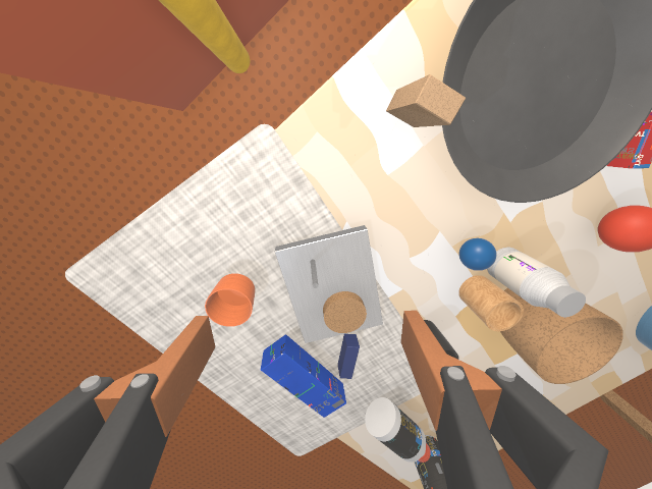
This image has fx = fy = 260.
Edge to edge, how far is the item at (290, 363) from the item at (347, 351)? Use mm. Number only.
17
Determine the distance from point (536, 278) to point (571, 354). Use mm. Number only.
155
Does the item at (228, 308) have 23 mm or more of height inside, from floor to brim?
Yes
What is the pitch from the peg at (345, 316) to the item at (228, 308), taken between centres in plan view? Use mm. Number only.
137
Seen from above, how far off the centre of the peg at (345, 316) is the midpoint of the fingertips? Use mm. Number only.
136
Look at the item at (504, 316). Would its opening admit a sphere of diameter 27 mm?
Yes
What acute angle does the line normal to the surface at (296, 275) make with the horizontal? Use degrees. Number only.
90
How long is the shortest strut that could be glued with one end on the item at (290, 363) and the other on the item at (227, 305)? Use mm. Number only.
69
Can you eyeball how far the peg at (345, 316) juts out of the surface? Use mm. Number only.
14
